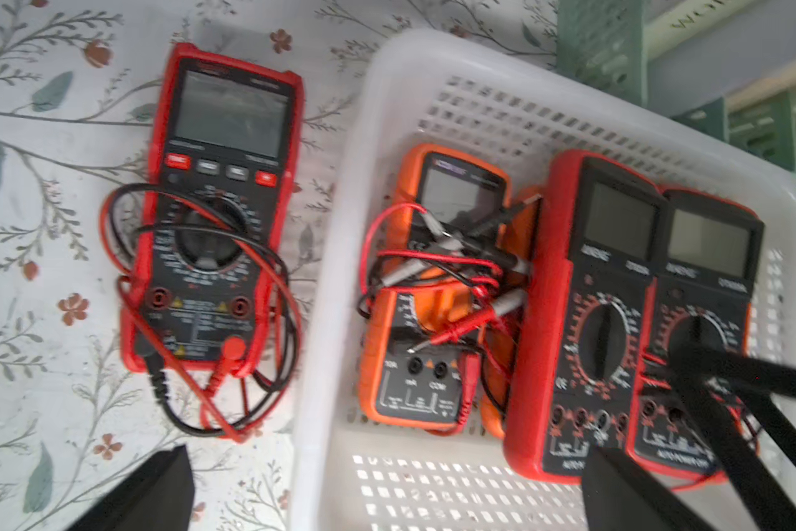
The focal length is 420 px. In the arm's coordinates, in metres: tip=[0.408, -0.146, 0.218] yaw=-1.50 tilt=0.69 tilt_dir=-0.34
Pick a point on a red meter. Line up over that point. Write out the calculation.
Red meter: at (214, 222)
Where the gripper would land: (313, 387)
Error right in the picture ~ -0.048 m
Error up in the picture ~ 0.075 m
Picture right, in the arm's axes = (cos(yaw), sin(yaw)) = (cos(-1.50), sin(-1.50)) = (0.071, -0.997)
Picture up, in the arm's axes = (-sin(yaw), cos(yaw)) = (0.997, 0.071)
Move = error right * picture right + error up * picture up = -0.048 * (0.071, -0.997) + 0.075 * (0.997, 0.071) = (0.071, 0.053) m
Target = tip + move = (0.408, -0.146) + (0.071, 0.053) = (0.479, -0.093) m
Distance to move = sqrt(0.071**2 + 0.053**2) = 0.089 m
Lined up before the move (within 0.02 m)? 0.089 >= 0.02, so no
